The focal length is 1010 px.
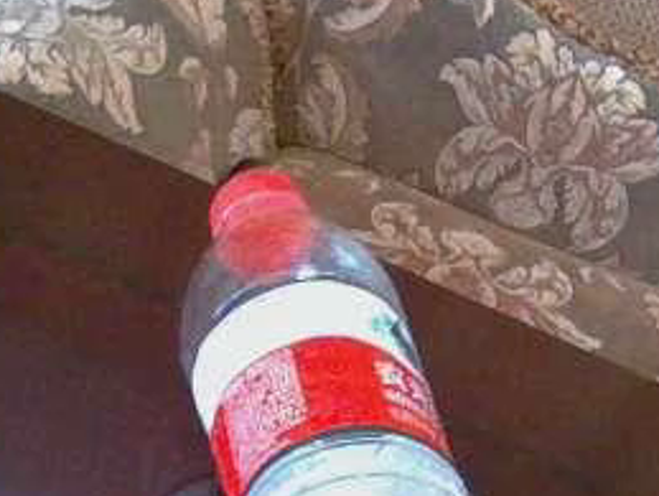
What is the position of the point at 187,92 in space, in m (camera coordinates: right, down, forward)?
(-0.145, -0.155, 1.050)

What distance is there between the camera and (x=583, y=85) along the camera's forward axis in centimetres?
125.9

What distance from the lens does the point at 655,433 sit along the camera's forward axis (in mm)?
347

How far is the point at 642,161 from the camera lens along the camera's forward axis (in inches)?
49.42

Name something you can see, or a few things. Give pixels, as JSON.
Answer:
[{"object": "bottle", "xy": [332, 459]}]

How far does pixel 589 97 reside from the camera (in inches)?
49.51

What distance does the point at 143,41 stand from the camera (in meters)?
1.011

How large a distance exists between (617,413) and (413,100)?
36.35 inches

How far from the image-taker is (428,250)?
1191 mm

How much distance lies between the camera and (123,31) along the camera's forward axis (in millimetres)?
993

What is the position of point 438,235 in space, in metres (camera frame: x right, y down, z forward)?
(0.131, -0.013, 1.220)

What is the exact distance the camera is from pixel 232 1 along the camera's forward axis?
1.183 metres
